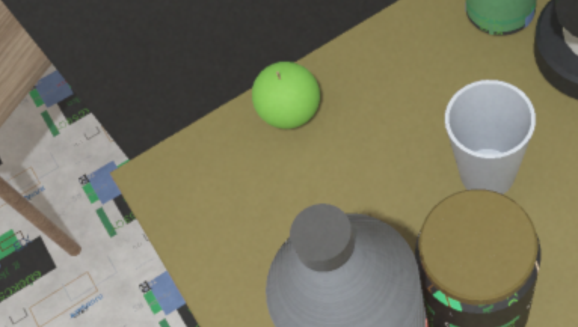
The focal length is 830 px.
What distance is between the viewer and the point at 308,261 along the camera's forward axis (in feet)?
1.324

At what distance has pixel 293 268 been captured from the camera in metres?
0.436

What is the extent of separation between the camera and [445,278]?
0.555 metres

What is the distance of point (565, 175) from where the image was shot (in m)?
0.723

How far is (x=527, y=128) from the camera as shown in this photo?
26.04 inches
